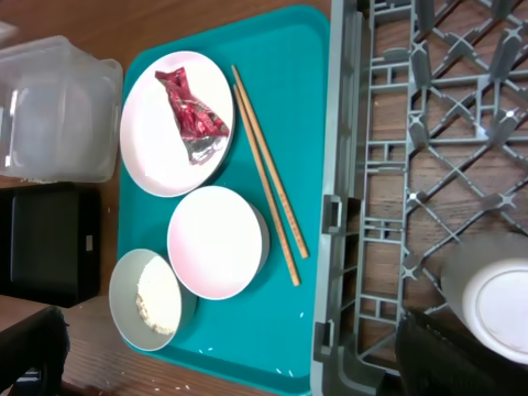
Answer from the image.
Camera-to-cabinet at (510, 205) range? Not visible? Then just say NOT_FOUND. NOT_FOUND
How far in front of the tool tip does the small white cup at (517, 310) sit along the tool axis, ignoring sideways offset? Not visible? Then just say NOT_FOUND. The approach-axis offset between the TCP and the small white cup at (517, 310) is 7.6 centimeters.
